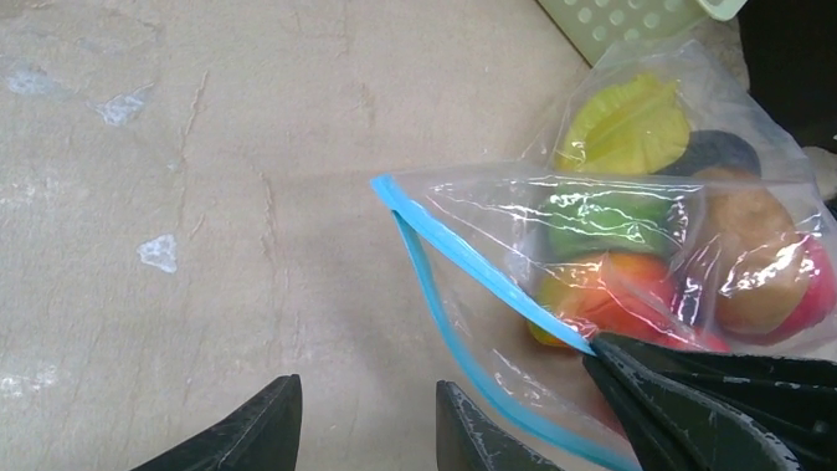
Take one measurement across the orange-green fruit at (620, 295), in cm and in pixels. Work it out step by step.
Physical span ~ 6.8 cm
Opposite edges: (537, 294), (673, 297)
Span in pixels = sqrt((673 - 537)**2 + (297 - 294)**2) = 136 px
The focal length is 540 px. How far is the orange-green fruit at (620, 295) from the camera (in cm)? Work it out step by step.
Depth = focal length * physical span / span in pixels = 540 * 6.8 / 136 = 27.0 cm
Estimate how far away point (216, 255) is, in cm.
24.6
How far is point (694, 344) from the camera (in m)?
0.268
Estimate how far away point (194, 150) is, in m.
0.252
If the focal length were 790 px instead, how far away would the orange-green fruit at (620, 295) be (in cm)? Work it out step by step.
Depth = focal length * physical span / span in pixels = 790 * 6.8 / 136 = 39.5 cm
